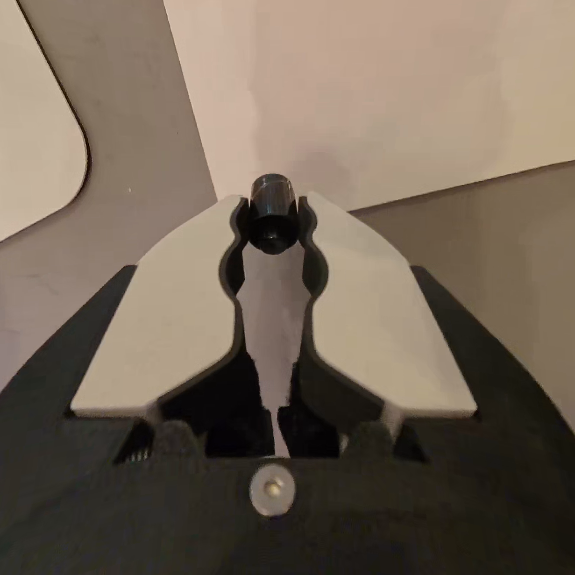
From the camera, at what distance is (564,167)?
0.150 meters

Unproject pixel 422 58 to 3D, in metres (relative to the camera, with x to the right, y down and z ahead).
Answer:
(0.055, -0.094, 0.143)

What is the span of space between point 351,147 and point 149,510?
0.145 metres

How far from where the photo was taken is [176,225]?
179 millimetres

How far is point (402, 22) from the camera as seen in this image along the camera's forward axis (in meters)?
0.139

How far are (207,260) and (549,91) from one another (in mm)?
149

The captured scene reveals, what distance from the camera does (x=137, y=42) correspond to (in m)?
0.154

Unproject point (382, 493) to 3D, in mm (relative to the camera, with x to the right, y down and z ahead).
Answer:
(12, 26, 54)

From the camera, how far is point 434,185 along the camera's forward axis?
0.518ft

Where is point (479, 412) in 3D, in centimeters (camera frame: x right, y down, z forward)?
(3.1, 2.0, 6.7)

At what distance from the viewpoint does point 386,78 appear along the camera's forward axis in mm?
147

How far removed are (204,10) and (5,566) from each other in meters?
0.182

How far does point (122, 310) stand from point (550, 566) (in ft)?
0.254

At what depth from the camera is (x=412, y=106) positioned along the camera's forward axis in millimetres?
149

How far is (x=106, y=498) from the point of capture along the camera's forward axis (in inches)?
2.05

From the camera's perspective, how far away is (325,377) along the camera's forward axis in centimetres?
7.3

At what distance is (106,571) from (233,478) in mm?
16
